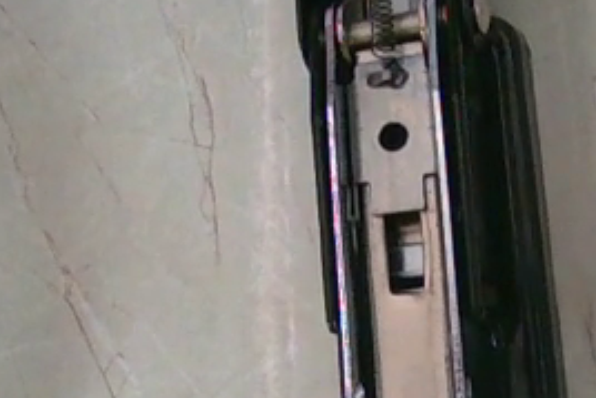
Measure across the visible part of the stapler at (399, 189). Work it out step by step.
Actual span ≈ 3.1 cm
Endpoints: (319, 198), (538, 175)
Span in pixels = √((538 − 319)² + (198 − 175)²) = 220 px
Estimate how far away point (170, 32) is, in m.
0.155
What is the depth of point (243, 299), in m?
0.150
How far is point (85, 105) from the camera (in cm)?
16.0
